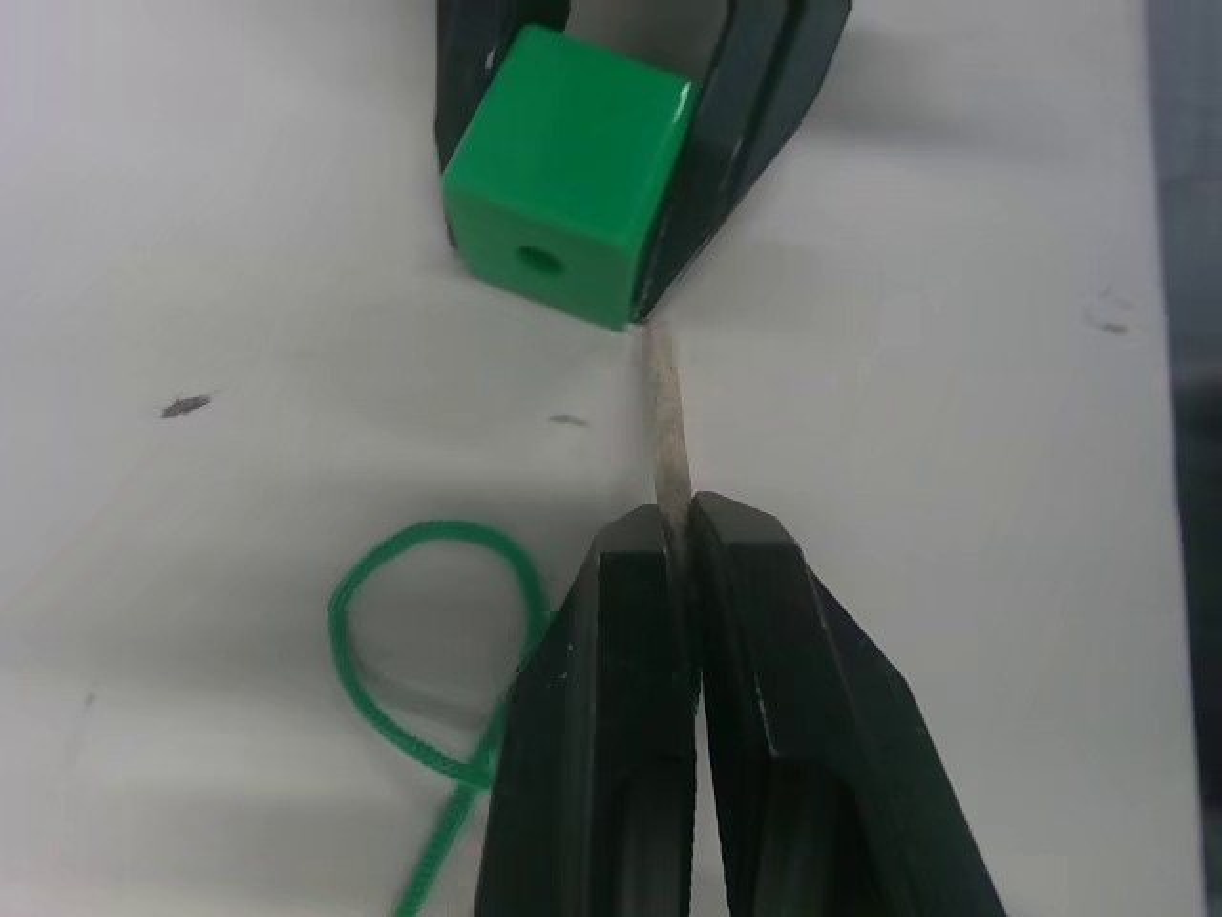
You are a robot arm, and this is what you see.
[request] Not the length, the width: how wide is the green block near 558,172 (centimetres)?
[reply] 2.9
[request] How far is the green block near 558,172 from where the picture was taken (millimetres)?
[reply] 106
